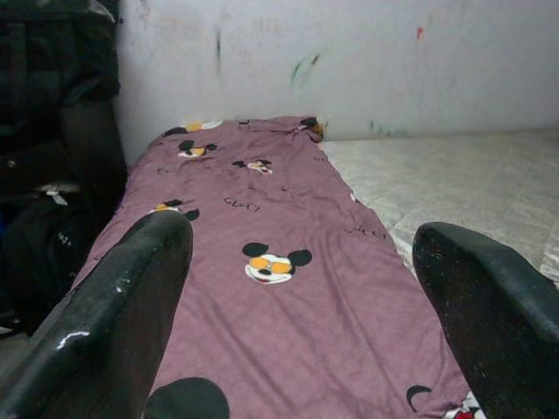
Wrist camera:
<question>For this photo, is the surface at (337, 332) or the surface at (323, 16) closer to the camera? Reply in plain English.</question>
<answer>When the surface at (337, 332) and the surface at (323, 16) are compared by distance to the camera, the closer is the surface at (337, 332).</answer>
<question>What is the depth value of the surface at (155, 358), in mm? Reply in plain English.</question>
<answer>Measured from the camera, the surface at (155, 358) is 78 millimetres away.</answer>
<question>camera to the surface at (1, 190) distance pls
(Unit: mm) Reply in plain English.</question>
<answer>The camera sees the surface at (1, 190) at a depth of 1017 millimetres.</answer>
<question>How far is the surface at (496, 230) from me, looking through this camera, in mm? Reply in plain English.</question>
<answer>From the viewpoint of this photo, the surface at (496, 230) is 823 millimetres away.</answer>
